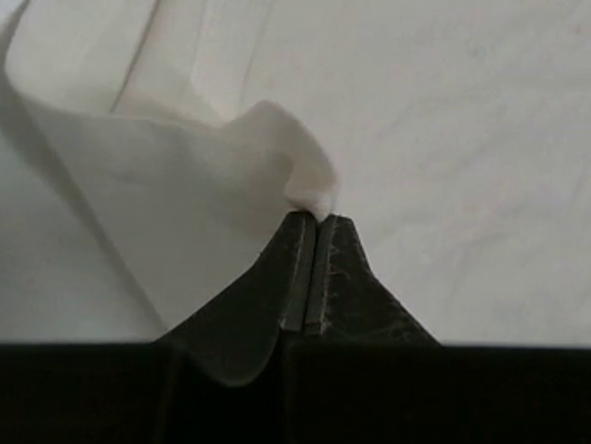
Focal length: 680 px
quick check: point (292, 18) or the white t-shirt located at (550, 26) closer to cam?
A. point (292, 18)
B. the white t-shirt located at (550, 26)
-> A
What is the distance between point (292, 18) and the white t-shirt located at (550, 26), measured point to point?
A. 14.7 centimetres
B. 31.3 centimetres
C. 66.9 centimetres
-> A
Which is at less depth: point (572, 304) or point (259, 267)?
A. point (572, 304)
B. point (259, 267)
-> B
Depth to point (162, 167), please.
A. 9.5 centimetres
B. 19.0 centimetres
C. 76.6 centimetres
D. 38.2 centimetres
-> B
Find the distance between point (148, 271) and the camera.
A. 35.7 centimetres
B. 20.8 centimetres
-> B
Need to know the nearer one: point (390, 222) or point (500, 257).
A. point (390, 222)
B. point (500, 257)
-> A
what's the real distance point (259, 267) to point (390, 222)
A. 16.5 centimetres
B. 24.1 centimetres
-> A
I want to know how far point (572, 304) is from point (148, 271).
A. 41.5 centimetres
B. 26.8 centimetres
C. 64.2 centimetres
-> B
